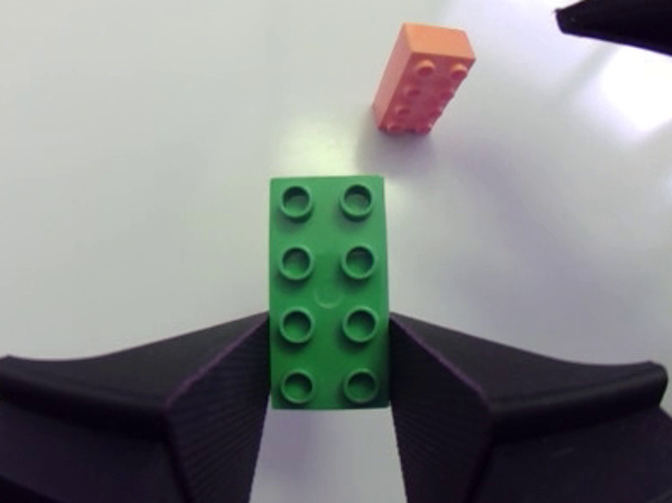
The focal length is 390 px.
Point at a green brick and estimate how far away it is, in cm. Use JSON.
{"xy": [328, 212], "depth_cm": 10.0}
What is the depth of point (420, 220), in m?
0.191
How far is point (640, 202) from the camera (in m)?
0.219
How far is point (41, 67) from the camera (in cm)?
19.7
